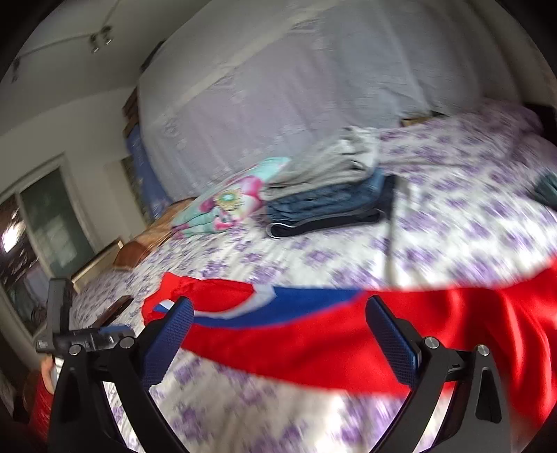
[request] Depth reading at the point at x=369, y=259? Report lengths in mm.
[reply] 272
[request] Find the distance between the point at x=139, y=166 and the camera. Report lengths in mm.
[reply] 1467
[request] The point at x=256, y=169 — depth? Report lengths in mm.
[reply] 778
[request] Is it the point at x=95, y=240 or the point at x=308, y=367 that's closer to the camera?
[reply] point at x=308, y=367
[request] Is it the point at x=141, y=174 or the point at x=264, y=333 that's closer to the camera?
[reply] point at x=264, y=333
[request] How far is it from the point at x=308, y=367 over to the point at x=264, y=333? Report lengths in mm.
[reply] 66
